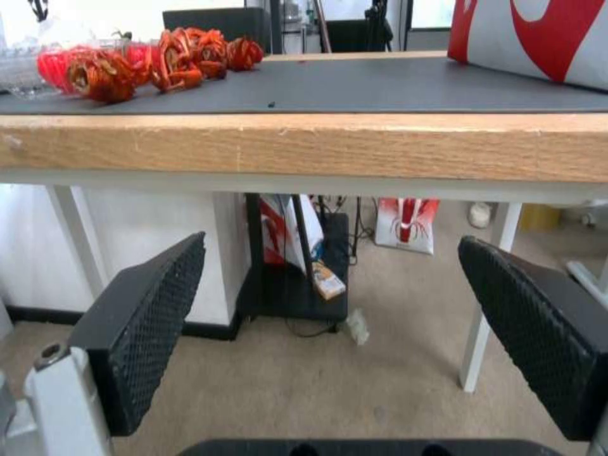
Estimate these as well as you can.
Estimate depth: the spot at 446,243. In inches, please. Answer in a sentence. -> The depth of the spot at 446,243 is 63.5 inches.
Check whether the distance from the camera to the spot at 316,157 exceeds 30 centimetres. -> Nope.
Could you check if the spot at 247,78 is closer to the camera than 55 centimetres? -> Yep.
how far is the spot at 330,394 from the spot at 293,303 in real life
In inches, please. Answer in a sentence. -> Between the spot at 293,303 and the spot at 330,394, the distance is 11.9 inches.
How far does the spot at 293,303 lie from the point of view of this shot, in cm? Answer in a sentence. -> In camera coordinates, the spot at 293,303 has a depth of 118.9 centimetres.
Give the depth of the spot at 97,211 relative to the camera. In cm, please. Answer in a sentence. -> The spot at 97,211 has a depth from the camera of 102.8 centimetres.
